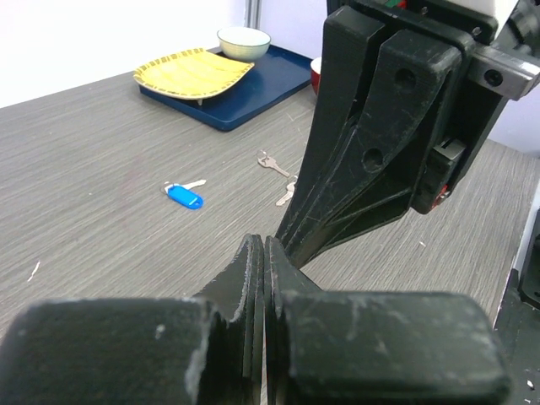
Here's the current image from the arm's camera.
In the real scene, the point at (426,96) and the point at (20,226) are separated by 40.5 centimetres, point to point.
Measured from the camera, the point at (20,226) is 35.0 centimetres away.
The point at (395,143) sits 12.0 centimetres from the camera.
In camera coordinates, the point at (426,96) has a depth of 10.4 centimetres.
